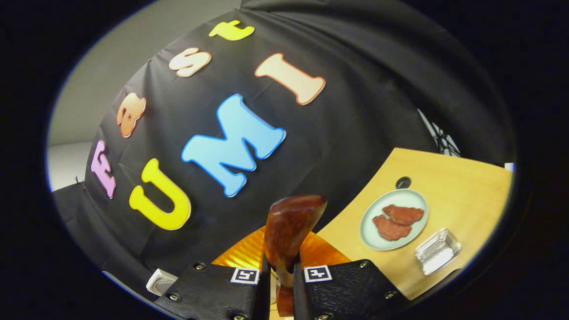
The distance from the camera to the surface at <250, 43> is 21.6 in.
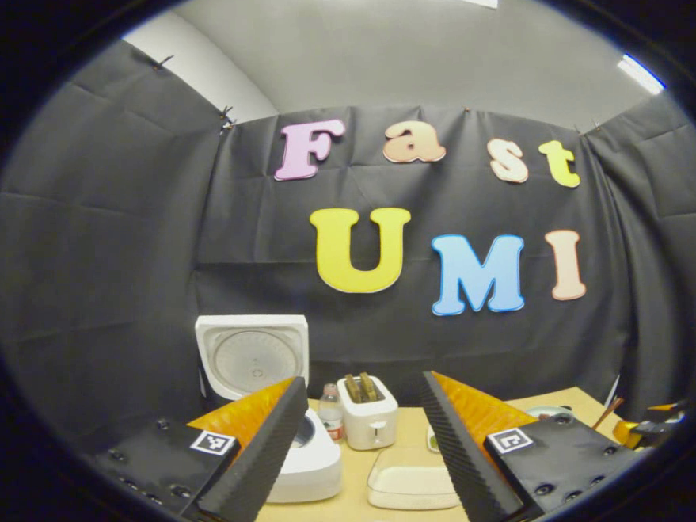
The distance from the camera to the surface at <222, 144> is 42.3 in.
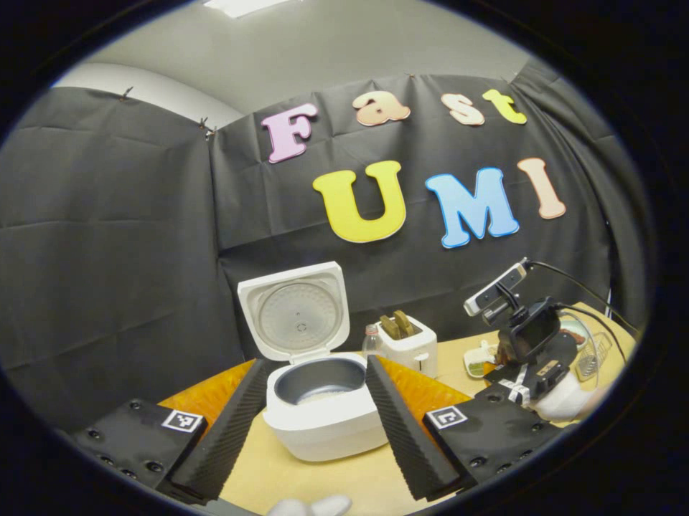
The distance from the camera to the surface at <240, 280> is 37.6 in.
